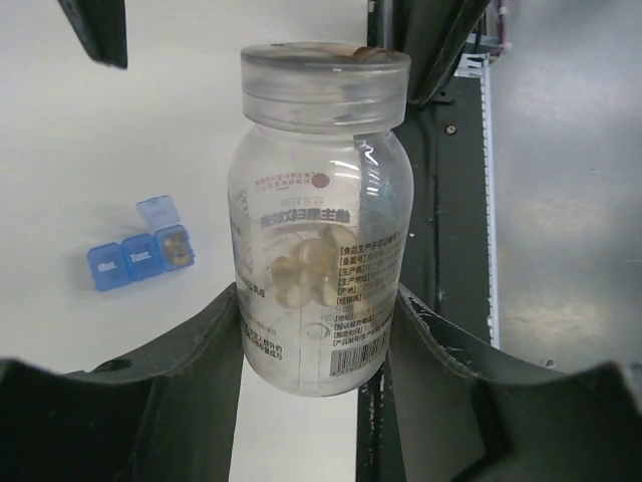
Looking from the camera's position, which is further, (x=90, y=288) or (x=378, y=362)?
(x=90, y=288)

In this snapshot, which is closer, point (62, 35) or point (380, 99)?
point (380, 99)

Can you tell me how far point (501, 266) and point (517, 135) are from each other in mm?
158

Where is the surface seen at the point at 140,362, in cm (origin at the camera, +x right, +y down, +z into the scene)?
(-3.7, 2.4, 7.9)

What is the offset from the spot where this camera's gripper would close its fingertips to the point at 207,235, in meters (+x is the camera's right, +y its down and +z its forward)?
(-0.112, -0.026, 0.230)

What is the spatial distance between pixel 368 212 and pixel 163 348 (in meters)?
0.057

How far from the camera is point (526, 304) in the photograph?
42.2 centimetres

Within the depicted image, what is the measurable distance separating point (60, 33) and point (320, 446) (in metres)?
0.475

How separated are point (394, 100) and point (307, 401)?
338 mm

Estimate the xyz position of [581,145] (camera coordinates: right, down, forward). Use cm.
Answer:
(31.0, -11.9, 46.8)

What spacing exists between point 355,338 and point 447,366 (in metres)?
0.043

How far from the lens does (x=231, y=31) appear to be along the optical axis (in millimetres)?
417

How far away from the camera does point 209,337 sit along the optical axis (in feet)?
0.318

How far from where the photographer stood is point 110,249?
34.2 centimetres

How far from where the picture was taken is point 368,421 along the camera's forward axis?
380mm

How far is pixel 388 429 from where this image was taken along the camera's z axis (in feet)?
1.239

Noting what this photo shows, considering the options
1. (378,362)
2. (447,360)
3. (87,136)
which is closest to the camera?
(447,360)

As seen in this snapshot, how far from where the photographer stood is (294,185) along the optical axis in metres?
0.091

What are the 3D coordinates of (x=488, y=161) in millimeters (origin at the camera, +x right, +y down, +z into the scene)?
(185, -94, 441)

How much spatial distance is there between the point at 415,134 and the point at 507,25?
0.196m

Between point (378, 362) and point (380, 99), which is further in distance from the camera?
point (378, 362)

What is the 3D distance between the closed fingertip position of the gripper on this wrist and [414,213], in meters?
0.291

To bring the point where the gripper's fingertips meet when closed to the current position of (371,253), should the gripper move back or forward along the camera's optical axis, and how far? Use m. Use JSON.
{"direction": "back", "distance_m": 0.049}

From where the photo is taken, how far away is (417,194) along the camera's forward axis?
1.383 ft

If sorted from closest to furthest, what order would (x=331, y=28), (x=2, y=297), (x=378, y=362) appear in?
(x=378, y=362) → (x=2, y=297) → (x=331, y=28)

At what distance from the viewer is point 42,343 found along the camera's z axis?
1.119 ft

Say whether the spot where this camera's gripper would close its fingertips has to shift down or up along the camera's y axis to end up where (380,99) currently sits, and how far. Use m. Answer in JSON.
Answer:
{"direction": "up", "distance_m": 0.049}
